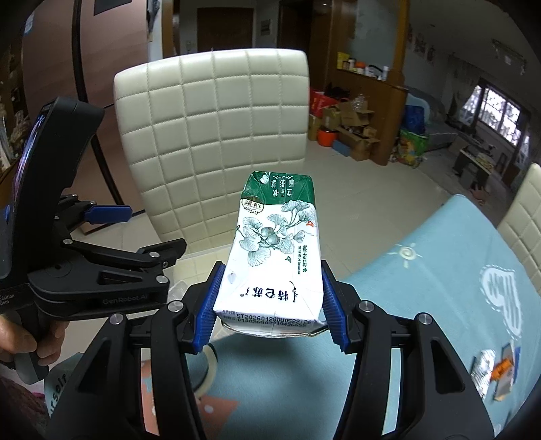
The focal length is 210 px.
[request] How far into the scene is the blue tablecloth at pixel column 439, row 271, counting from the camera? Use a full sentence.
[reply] The depth at the blue tablecloth at pixel column 439, row 271 is 7.7 inches.
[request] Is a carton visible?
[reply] yes
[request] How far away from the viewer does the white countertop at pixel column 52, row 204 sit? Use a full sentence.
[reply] I'd need a view that shows the white countertop, and this one doesn't.
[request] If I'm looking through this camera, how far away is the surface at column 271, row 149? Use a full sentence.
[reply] From the lens, the surface at column 271, row 149 is about 17.2 inches away.
